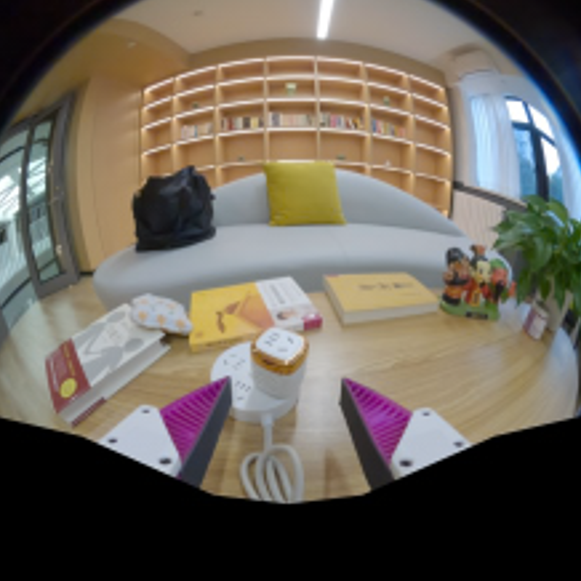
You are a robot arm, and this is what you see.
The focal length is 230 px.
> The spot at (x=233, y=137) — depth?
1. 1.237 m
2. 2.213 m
2
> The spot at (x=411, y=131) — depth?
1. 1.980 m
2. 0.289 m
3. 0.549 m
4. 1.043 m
1
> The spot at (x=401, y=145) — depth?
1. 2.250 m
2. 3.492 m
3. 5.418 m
1
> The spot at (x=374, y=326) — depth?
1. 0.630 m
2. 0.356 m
2
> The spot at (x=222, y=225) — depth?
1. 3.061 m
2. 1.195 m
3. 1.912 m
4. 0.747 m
2
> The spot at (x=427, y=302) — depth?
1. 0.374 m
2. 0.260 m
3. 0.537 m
1
